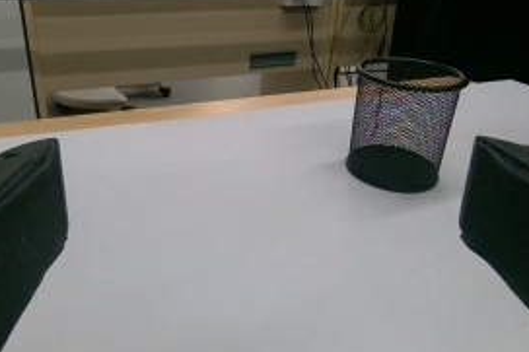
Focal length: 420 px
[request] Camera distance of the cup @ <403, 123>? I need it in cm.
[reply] 34.3 centimetres
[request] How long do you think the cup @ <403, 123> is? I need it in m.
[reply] 0.128 metres
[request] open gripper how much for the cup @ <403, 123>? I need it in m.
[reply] 0.076 metres
